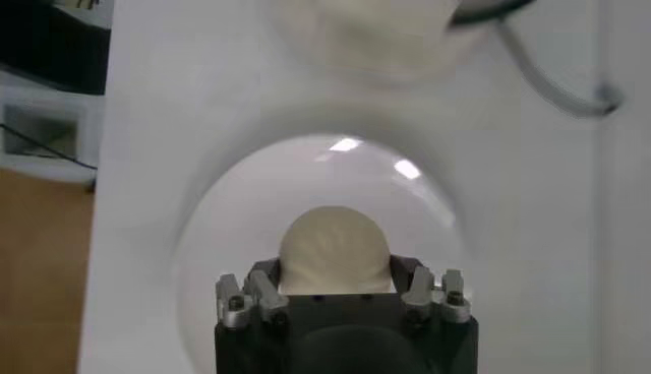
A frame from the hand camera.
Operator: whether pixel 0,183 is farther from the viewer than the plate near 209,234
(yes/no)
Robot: Yes
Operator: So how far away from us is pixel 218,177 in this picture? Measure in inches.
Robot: 14.6 in
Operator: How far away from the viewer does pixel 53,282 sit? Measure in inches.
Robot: 40.7 in
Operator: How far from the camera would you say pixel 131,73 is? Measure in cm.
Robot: 36.4 cm
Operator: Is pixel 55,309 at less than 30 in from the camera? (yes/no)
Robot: No
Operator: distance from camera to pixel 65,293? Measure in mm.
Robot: 1037 mm
